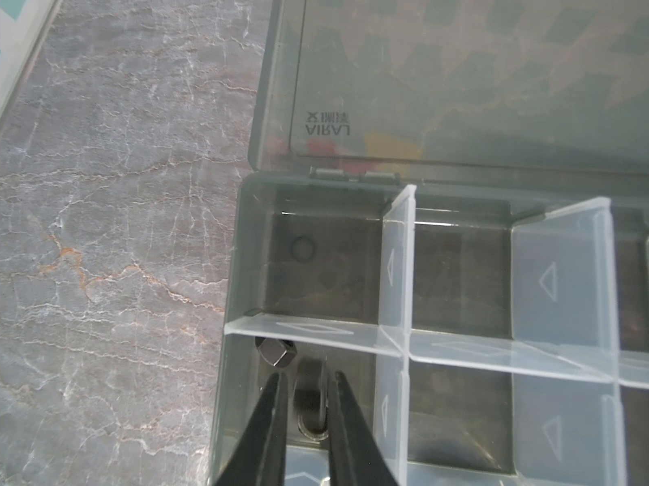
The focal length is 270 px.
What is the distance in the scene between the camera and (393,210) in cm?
13.9

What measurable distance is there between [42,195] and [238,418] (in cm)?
19.6

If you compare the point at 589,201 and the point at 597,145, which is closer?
the point at 589,201

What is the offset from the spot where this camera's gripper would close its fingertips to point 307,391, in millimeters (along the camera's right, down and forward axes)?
(-2, 31, 62)

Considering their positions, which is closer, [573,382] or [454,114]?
[573,382]

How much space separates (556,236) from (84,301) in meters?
0.268

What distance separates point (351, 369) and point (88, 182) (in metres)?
0.209

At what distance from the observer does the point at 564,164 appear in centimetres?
17.3

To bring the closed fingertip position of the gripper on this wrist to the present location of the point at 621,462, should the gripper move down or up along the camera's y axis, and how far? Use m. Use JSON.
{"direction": "down", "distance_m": 0.023}

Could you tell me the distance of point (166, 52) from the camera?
187 millimetres

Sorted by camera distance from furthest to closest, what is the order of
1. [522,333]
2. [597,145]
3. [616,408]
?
[597,145]
[522,333]
[616,408]

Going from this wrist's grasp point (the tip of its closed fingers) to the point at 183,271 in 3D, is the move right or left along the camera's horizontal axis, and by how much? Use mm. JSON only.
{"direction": "left", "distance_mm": 83}

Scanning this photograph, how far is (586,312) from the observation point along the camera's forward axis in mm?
117

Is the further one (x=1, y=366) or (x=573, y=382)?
(x=1, y=366)

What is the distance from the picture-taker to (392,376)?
12.2 cm

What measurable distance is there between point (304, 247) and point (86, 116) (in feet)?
0.600

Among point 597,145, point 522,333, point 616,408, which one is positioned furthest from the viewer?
point 597,145

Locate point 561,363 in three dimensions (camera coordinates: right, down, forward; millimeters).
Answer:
(95, 45, 118)

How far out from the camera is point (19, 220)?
173 mm

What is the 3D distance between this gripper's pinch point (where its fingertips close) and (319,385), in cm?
6.8

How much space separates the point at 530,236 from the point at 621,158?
3.32 inches

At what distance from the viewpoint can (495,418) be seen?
15.7cm

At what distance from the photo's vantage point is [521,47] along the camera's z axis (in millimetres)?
182

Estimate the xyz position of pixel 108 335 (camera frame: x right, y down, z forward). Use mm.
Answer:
(-138, 55, 164)

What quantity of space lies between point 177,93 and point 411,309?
0.199 meters

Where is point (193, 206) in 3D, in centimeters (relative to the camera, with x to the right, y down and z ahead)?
(-8.7, -2.3, 17.4)

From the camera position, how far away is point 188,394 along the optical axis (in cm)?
16.0
